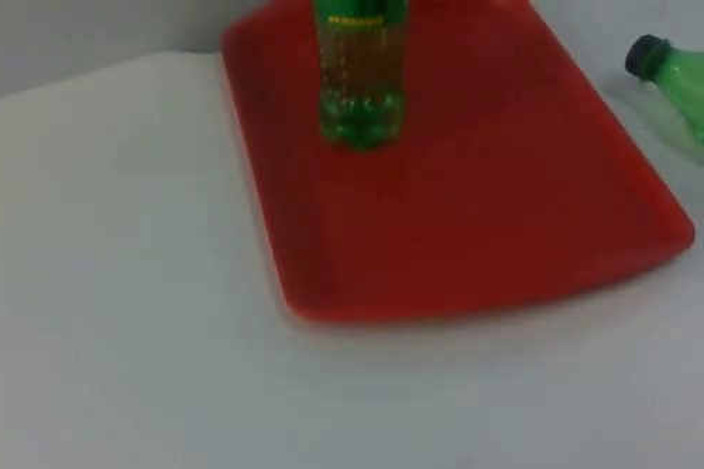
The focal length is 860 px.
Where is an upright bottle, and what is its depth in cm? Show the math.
Position in the image: (359, 71)
Opposite edges: (320, 75), (402, 75)
Apparent size = 402 - 320 = 82 px
Real size ~ 5.6 cm
Distance from the camera = focal length * real size / apparent size = 860 * 5.6 / 82 = 58.7 cm
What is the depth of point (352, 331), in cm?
52.4
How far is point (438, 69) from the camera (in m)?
0.687
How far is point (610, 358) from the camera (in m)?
0.493
